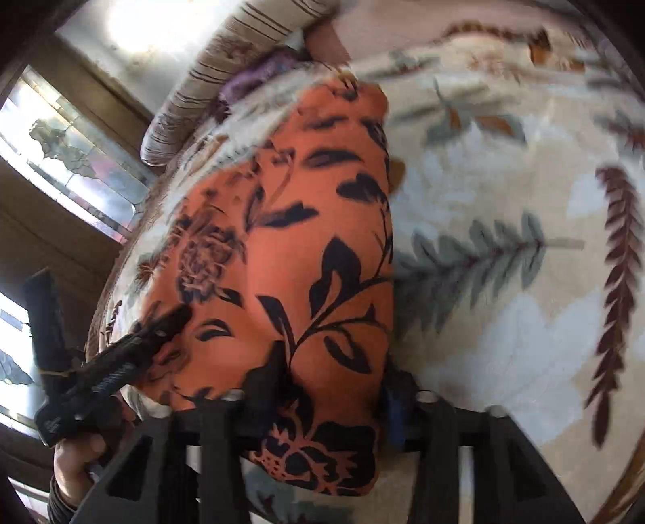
<question>So how far away from us is the spot at (339, 346) in this picture?</question>
<answer>The depth is 90 mm.</answer>
<question>how far away is the spot at (253, 400) from the camera in this shot</question>
<answer>Estimated at 72 mm.</answer>
<question>From the camera, how far is the spot at (365, 343)?</question>
<answer>It's about 91 mm away.</answer>
<question>How do the spot at (258, 123) and the spot at (359, 333) compare, which is closer to the camera?</question>
<answer>the spot at (359, 333)</answer>
<question>What's the distance from my viewpoint to the spot at (302, 465)?</question>
<answer>It's 80 mm away.</answer>
<question>How far off is the spot at (336, 392) from whoever took this picture?</question>
<answer>Close to 86 mm.</answer>
